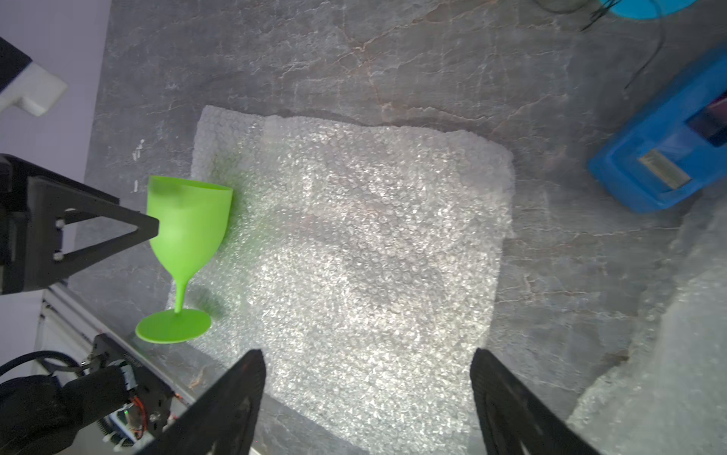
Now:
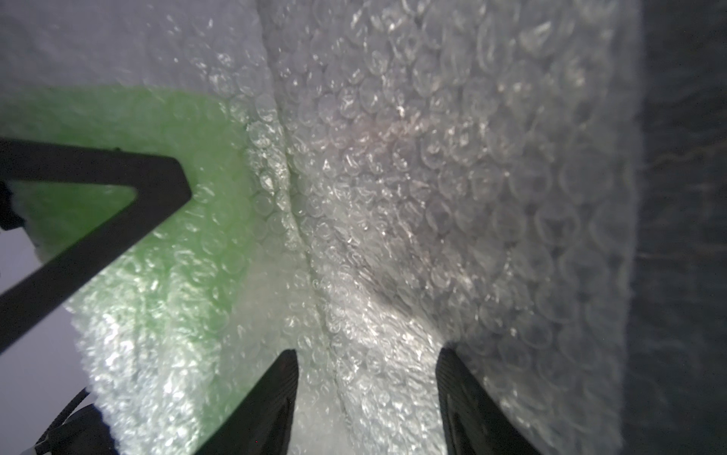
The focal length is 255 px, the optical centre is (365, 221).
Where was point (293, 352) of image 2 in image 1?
on the gripper
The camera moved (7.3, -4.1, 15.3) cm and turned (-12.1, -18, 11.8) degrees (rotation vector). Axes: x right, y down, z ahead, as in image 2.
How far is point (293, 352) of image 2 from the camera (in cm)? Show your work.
In image 1: it moves with the camera, so can't triangulate
Depth by eye ≈ 9.2 cm
